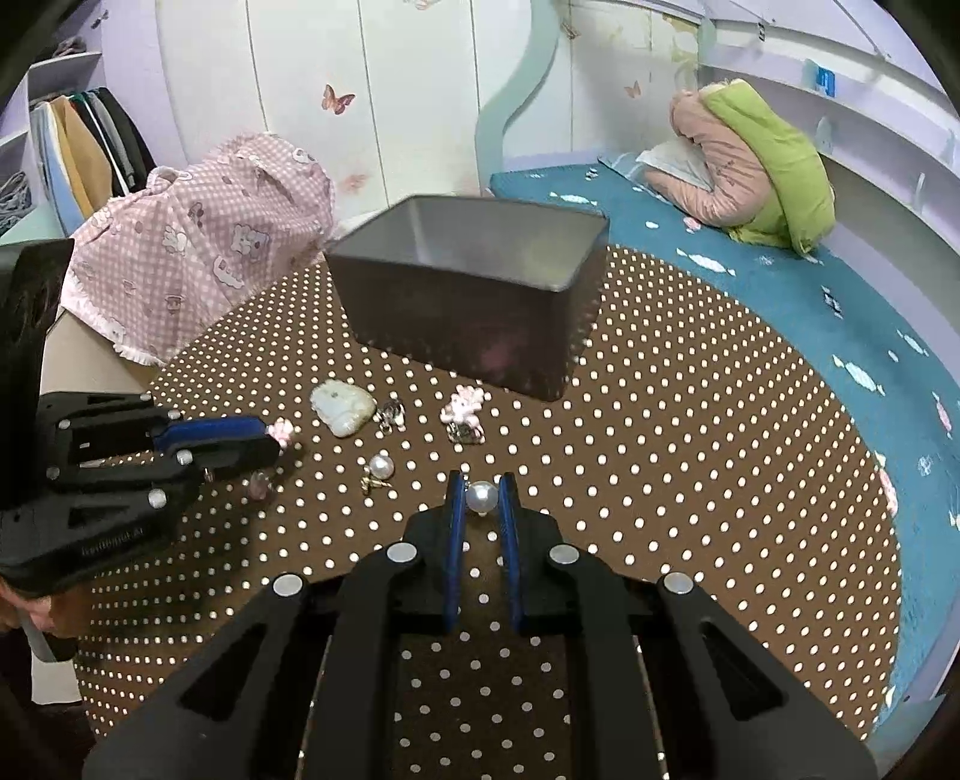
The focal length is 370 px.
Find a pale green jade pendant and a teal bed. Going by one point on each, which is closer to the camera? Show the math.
Pale green jade pendant: at (343, 407), depth ≈ 19.2 cm
Teal bed: at (785, 292), depth ≈ 70.6 cm
Comparison: 19.2 < 70.6
Closer to the camera: pale green jade pendant
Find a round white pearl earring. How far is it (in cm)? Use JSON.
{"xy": [481, 496], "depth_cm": 13.1}
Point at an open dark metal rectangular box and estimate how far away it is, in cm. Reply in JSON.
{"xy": [468, 312], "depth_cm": 17.1}
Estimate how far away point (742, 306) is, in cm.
23.2
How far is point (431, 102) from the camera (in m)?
1.057
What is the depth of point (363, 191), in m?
1.247
